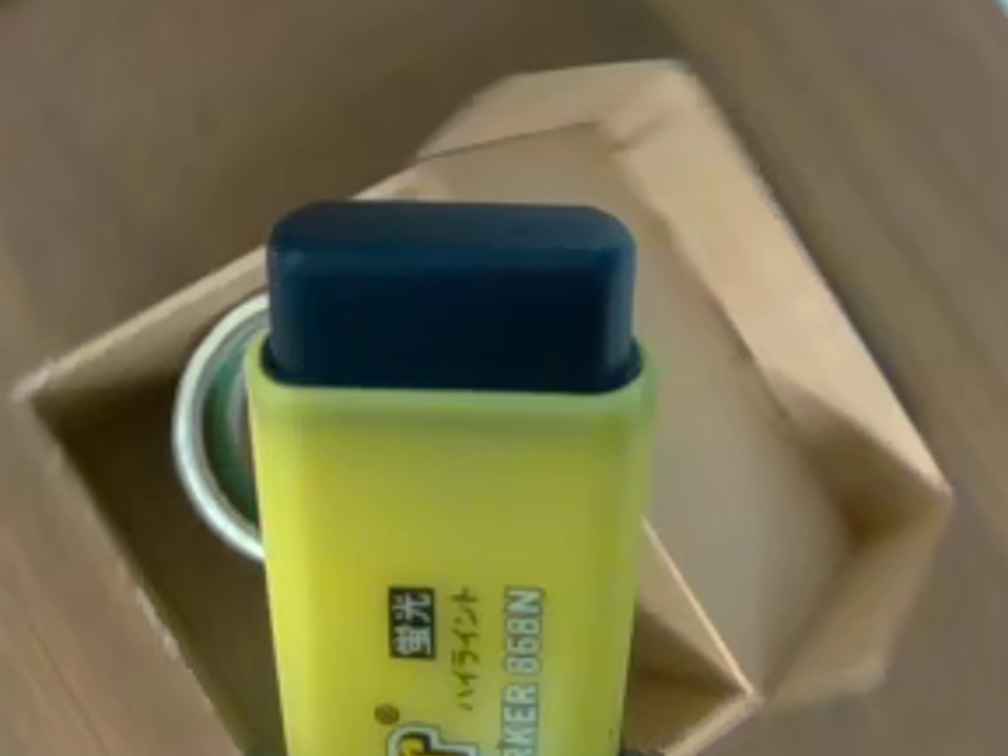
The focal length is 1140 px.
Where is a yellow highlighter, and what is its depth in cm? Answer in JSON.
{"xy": [446, 369], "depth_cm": 6.8}
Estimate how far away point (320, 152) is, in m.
0.438
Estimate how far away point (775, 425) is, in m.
0.446
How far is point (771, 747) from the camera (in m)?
0.440
